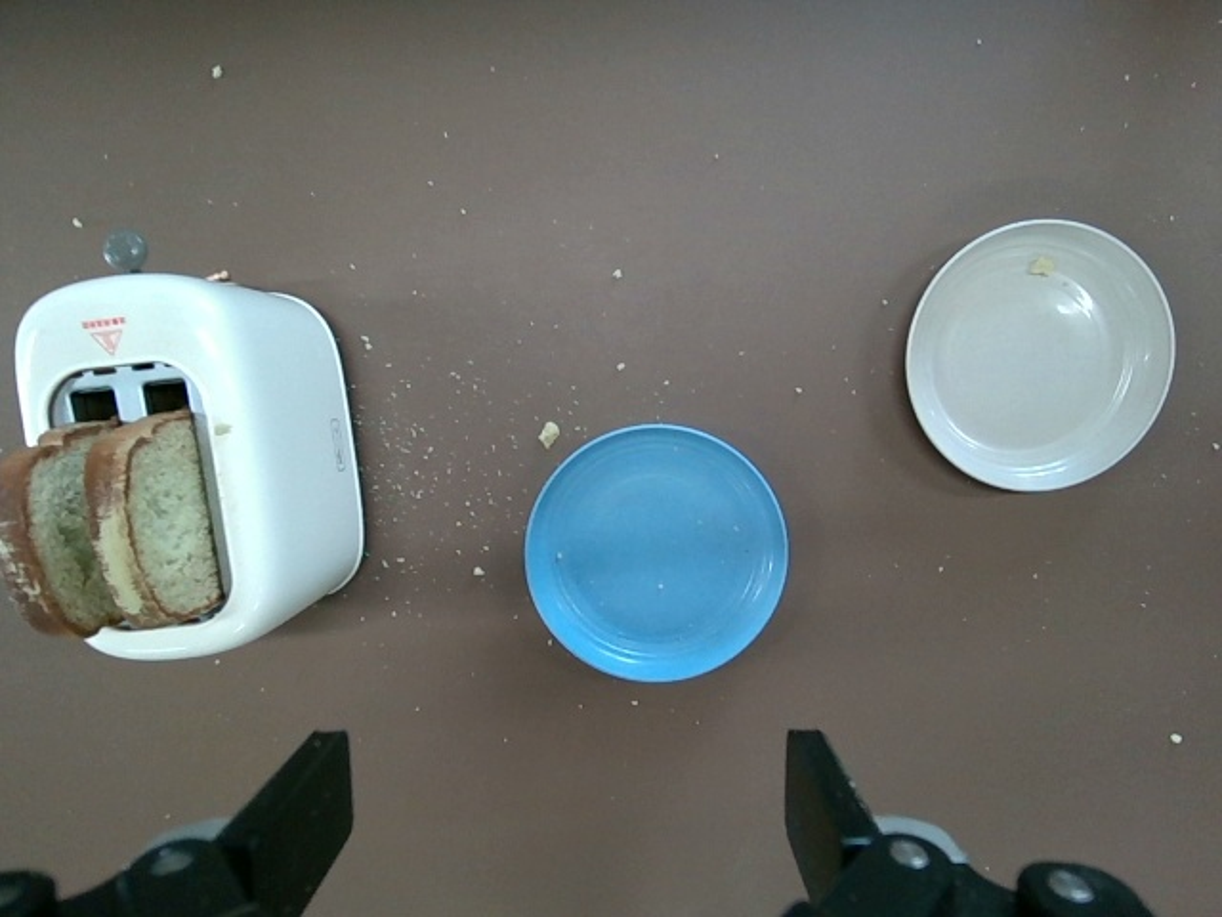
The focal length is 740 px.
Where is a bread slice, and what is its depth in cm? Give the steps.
Pixel: (149, 524)
Edge pixels: (132, 422), (168, 623)
Apparent size = √((168 - 132)² + (623 - 422)²) = 204 px
Physical size ≈ 10.6 cm
Distance from the camera = focal length · physical size / apparent size = 740 · 10.6 / 204 = 38.5 cm
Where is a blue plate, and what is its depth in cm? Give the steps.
Pixel: (655, 533)
Edge pixels: (564, 645), (748, 461)
Apparent size = √((748 - 564)² + (645 - 461)²) = 260 px
Physical size ≈ 19.7 cm
Distance from the camera = focal length · physical size / apparent size = 740 · 19.7 / 260 = 56.1 cm
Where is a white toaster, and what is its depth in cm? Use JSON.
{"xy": [134, 344], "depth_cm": 40.5}
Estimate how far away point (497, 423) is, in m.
0.570
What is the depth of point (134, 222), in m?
0.554
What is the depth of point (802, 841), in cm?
13.4
